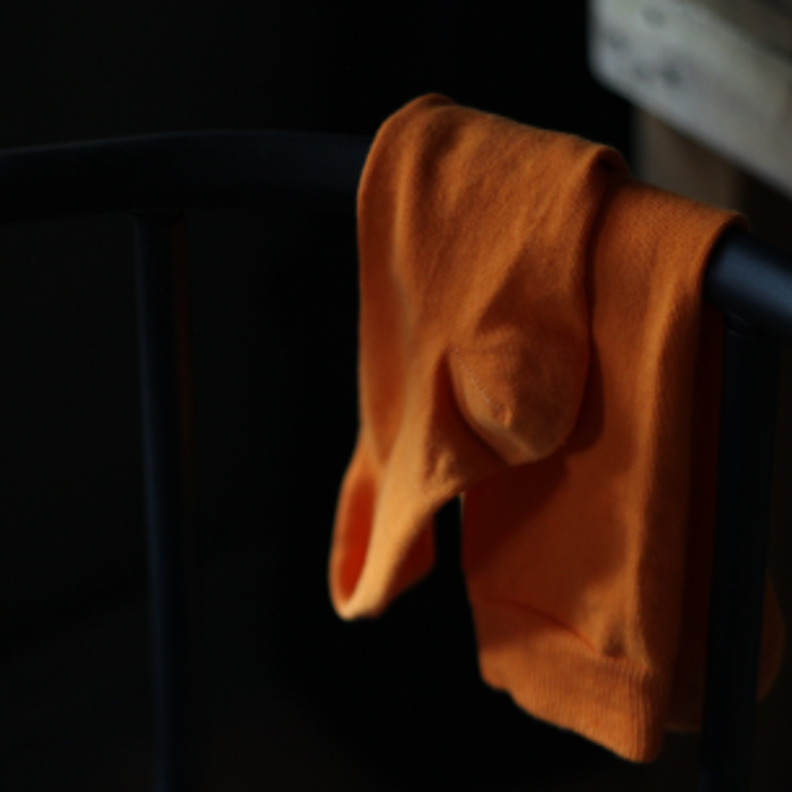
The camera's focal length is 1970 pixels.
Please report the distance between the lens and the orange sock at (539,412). It's roughly 27.1 inches from the lens.
